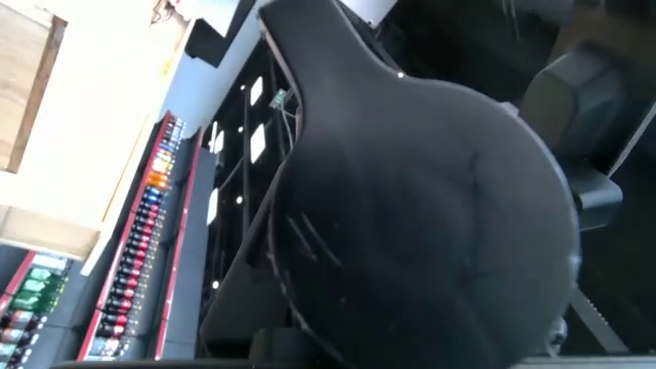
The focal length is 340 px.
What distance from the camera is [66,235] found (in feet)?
2.28

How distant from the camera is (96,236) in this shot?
26.75 inches

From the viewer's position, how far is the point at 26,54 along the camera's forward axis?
1.619ft

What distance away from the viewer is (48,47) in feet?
1.63

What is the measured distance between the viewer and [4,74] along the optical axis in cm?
50.0

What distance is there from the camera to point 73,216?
0.69 meters
